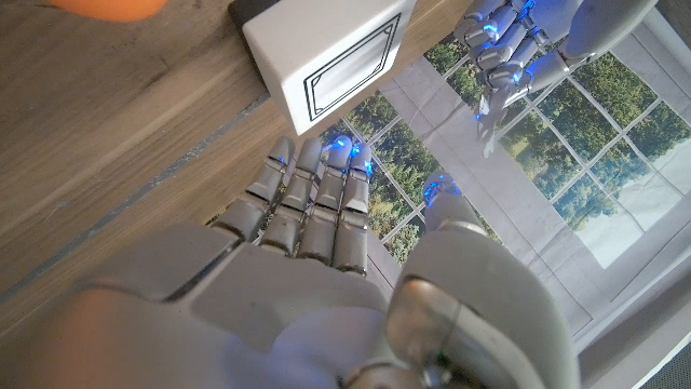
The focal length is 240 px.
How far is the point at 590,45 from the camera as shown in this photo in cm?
18.5

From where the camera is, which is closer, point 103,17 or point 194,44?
point 103,17

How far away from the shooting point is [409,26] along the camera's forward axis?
1.494 ft

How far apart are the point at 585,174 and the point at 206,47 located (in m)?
0.804

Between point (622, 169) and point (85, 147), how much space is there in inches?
38.70

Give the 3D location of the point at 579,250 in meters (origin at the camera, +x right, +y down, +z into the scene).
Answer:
(0.553, 0.105, 0.582)

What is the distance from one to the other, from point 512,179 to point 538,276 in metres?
0.221

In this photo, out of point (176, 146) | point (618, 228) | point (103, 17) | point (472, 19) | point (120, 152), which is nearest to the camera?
point (103, 17)

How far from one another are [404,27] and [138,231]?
490 millimetres

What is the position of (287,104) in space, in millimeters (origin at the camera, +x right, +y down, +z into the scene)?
(-61, -89, 236)

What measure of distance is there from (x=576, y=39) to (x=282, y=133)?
1.345 feet

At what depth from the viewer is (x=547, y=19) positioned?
0.719 ft

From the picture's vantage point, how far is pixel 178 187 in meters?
0.379

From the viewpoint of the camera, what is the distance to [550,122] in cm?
60.5

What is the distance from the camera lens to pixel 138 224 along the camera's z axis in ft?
1.274

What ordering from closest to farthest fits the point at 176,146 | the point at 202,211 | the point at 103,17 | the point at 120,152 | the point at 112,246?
the point at 103,17 < the point at 120,152 < the point at 176,146 < the point at 112,246 < the point at 202,211

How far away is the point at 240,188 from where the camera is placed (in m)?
0.539

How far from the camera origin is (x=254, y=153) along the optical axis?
1.487 feet

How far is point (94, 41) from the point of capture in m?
0.168

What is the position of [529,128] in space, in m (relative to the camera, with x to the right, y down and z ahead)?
(0.451, -0.174, 0.606)

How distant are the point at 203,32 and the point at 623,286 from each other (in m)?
0.918

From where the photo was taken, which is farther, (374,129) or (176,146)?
(374,129)

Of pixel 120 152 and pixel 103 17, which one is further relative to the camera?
pixel 120 152
